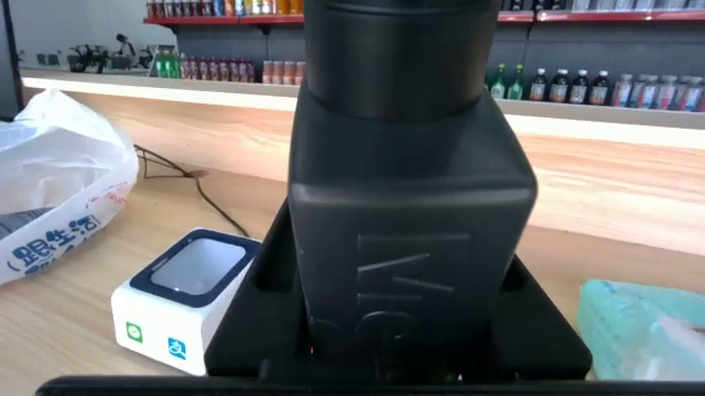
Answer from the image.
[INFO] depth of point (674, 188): 39.2 centimetres.
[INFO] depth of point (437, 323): 7.2 centimetres.
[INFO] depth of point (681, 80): 144.2 centimetres.
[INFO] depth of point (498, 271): 6.4 centimetres.
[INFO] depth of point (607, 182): 41.6 centimetres.
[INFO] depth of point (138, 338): 25.0 centimetres.
